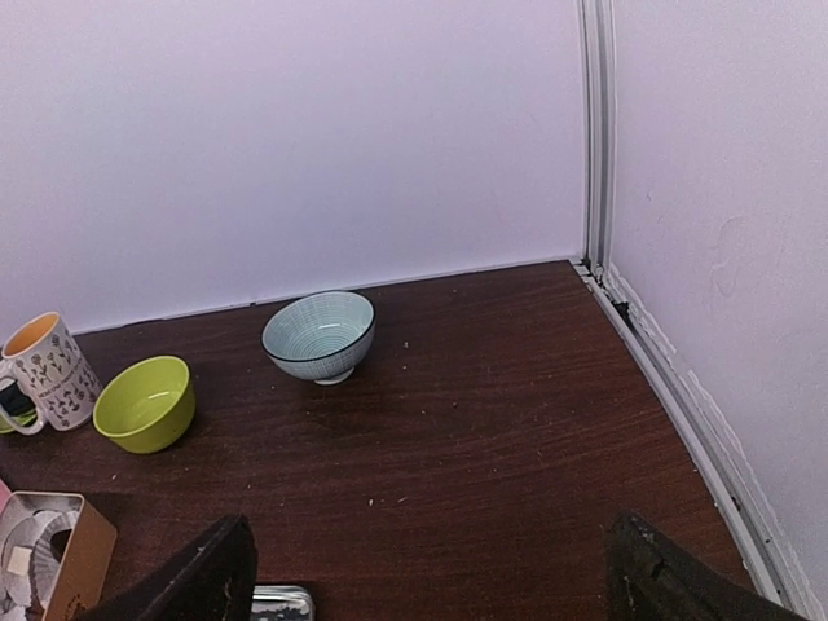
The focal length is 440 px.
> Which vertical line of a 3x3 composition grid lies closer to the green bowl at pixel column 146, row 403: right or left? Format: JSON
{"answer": "left"}
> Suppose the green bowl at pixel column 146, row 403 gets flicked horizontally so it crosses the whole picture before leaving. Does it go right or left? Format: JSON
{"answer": "right"}
